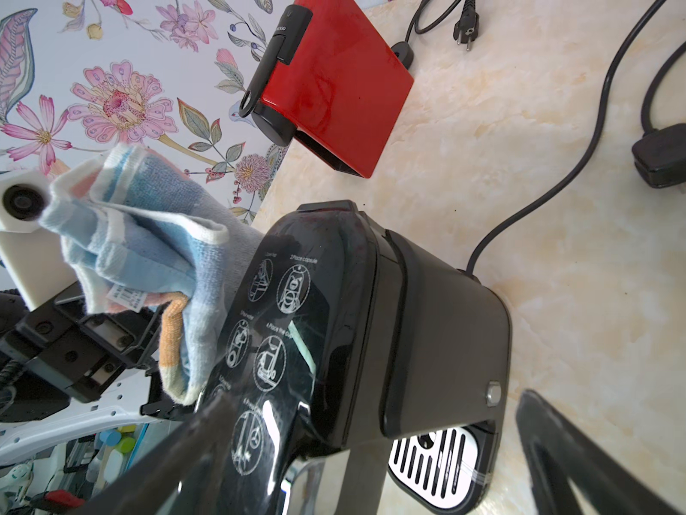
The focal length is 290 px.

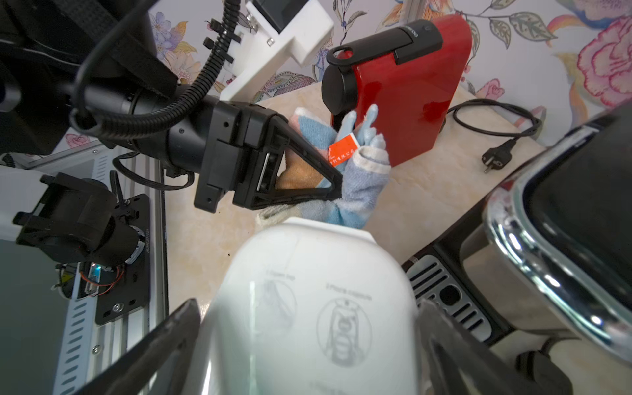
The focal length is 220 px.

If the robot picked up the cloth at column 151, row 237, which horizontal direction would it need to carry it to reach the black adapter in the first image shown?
right
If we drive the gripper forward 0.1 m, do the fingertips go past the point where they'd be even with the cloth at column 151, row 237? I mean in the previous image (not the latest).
yes
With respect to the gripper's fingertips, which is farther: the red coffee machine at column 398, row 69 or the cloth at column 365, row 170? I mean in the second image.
the red coffee machine
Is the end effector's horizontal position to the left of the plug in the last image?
yes
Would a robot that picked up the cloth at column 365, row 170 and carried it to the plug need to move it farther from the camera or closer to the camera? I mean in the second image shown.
farther
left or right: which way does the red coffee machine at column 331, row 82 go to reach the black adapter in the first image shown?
right
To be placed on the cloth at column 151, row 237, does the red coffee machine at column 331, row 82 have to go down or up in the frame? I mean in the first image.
down
